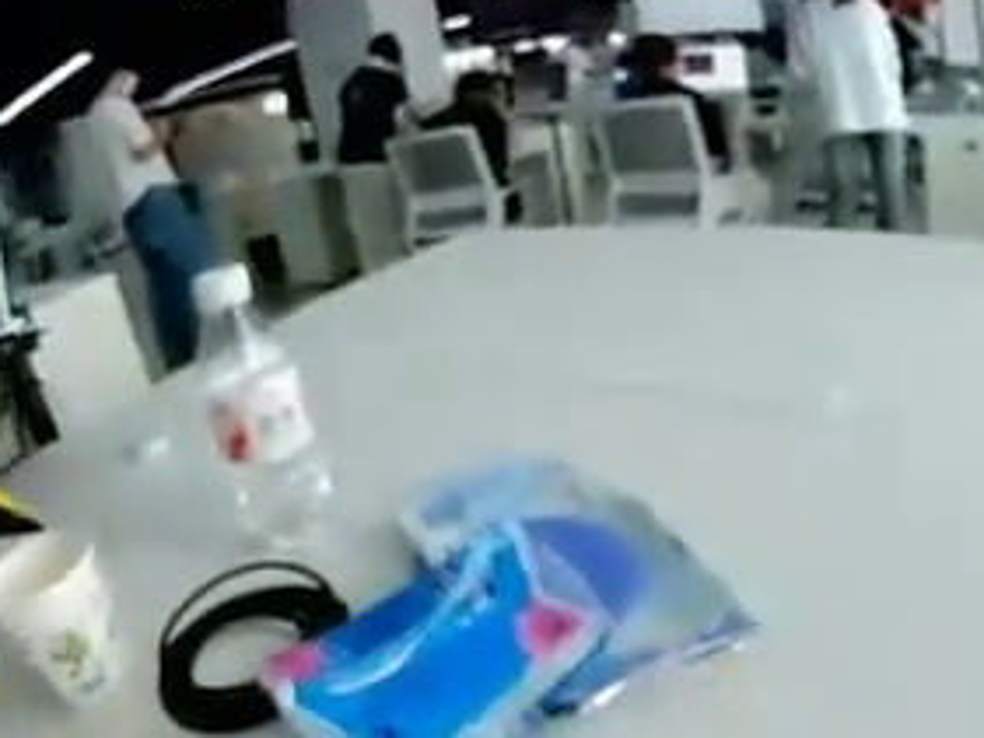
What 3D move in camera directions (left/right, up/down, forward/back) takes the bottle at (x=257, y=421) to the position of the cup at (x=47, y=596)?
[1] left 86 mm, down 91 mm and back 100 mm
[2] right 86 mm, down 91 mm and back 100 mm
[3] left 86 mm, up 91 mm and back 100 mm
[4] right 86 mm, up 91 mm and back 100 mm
[1] left 86 mm, down 91 mm and back 100 mm

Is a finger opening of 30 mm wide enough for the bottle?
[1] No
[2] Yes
[1] No

